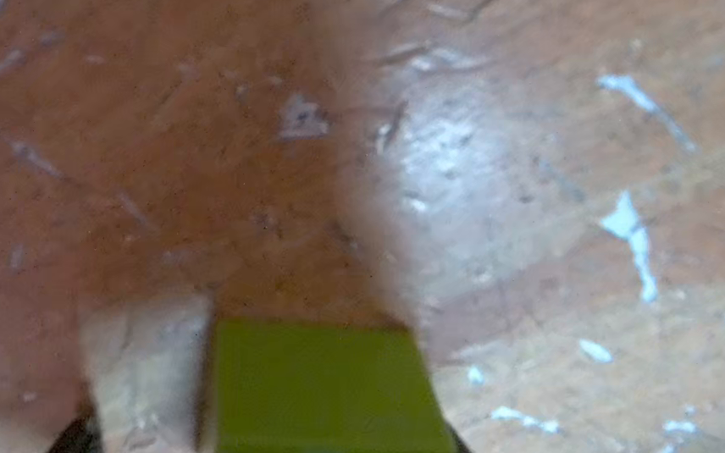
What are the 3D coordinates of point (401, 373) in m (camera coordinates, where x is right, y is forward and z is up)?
(0.005, 0.090, -0.019)

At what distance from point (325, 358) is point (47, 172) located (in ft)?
0.153

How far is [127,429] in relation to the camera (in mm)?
97

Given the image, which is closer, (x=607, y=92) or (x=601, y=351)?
(x=607, y=92)

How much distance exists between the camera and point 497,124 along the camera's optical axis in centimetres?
8.0

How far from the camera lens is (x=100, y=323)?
8.3 centimetres

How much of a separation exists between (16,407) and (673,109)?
0.348ft

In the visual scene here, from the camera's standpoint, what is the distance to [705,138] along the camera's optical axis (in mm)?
89

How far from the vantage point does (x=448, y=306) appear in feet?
0.317

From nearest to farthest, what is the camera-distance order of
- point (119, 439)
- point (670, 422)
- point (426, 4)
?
1. point (426, 4)
2. point (119, 439)
3. point (670, 422)

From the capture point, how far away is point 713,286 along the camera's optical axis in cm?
10.7

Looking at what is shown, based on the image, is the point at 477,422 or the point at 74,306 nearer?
the point at 74,306

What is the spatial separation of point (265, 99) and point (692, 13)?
5.4 cm

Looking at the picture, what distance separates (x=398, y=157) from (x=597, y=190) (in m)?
0.030

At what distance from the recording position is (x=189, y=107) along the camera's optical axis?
68mm

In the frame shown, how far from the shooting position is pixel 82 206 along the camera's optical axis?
0.236 feet

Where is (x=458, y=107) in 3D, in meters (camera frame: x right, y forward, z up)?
(0.012, 0.077, 0.015)

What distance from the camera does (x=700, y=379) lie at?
12.0 centimetres

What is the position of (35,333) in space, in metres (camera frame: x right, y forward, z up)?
(-0.049, 0.082, -0.015)

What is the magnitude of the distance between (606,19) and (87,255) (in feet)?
0.242

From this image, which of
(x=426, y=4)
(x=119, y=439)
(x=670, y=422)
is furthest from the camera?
(x=670, y=422)

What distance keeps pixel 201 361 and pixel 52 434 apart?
29 millimetres

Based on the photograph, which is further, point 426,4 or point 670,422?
point 670,422
